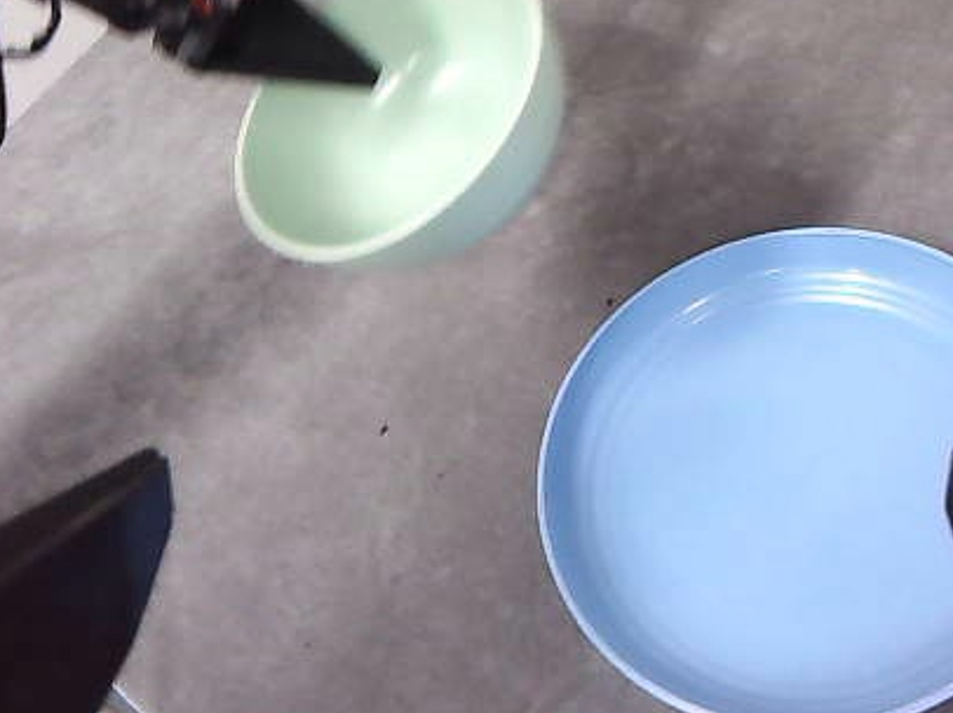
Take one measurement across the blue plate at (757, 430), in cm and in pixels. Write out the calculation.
True span ~ 19.6 cm
Edge pixels: (676, 707), (929, 250)
Apparent span = sqrt((929 - 676)**2 + (707 - 250)**2) = 522 px
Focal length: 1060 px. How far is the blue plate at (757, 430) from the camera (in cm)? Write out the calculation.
Depth = focal length * true span / apparent span = 1060 * 19.6 / 522 = 39.8 cm
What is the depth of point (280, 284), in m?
0.579
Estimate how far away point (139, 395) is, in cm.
56.5
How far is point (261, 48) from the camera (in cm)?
41.4
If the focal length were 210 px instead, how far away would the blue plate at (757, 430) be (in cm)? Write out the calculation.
Depth = focal length * true span / apparent span = 210 * 19.6 / 522 = 7.9 cm
